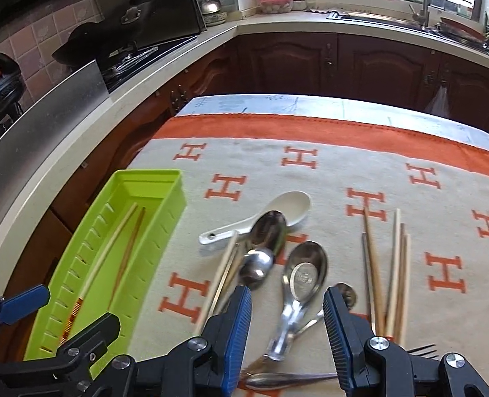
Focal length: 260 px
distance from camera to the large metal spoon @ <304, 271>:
23.3 centimeters.
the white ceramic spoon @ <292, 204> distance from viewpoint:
28.0 centimeters.
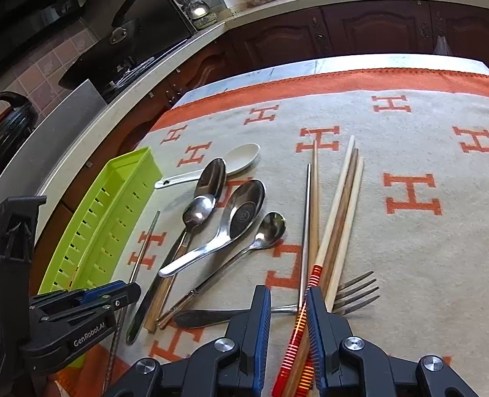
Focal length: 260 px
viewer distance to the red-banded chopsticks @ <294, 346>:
13.4 centimeters.
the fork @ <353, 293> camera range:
15.0 centimeters.
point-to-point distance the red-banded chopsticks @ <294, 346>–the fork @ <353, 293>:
5.3 centimeters.
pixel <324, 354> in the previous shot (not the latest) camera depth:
17.9 centimeters.
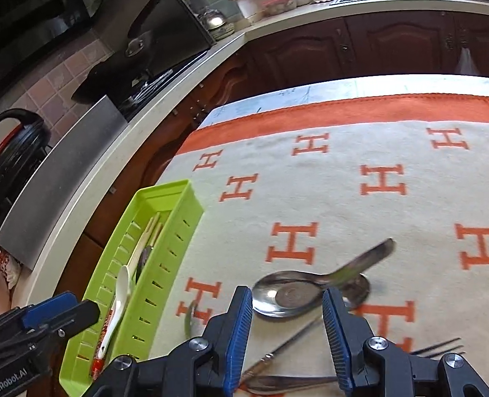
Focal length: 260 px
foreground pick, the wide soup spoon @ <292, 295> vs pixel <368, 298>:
Pixel <368, 298>.
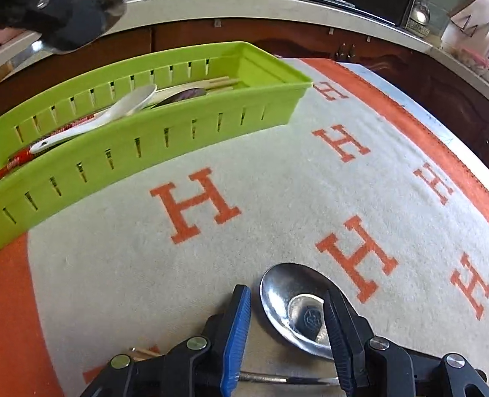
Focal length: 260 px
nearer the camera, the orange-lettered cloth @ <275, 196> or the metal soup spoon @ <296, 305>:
The metal soup spoon.
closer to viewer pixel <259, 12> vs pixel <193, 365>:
Pixel <193, 365>.
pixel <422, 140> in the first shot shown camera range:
34.8 centimeters.
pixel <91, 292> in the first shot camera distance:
26.3 centimeters.
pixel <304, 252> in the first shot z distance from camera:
24.0 centimeters.
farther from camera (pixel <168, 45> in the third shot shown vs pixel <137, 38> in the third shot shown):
Pixel <168, 45> in the third shot shown.
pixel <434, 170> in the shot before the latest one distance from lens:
21.4 centimeters.
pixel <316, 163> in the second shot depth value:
24.6 centimeters.
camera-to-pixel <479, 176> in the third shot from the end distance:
15.8 centimeters.
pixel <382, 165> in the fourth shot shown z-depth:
21.6 centimeters.
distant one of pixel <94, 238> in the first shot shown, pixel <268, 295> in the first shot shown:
Pixel <94, 238> in the first shot shown.
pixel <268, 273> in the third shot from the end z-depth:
19.1 centimeters.
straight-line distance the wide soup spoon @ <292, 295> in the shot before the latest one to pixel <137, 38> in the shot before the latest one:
74.3 centimeters.
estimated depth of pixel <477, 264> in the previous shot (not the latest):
13.6 centimeters.
